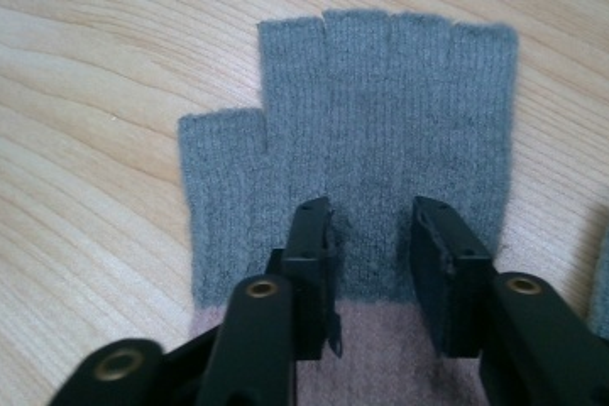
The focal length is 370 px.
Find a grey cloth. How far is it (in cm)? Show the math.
Location: (388, 93)
Endpoints: (184, 160), (510, 152)
Size in pixels = sqrt((510 - 184)^2 + (160 - 152)^2) = 326 px
Actual size: about 11.1 cm
Distance = focal length * actual size / size in pixels = 370 * 11.1 / 326 = 12.6 cm
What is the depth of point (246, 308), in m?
0.062
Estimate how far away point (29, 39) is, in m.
0.146
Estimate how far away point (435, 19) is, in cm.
13.9
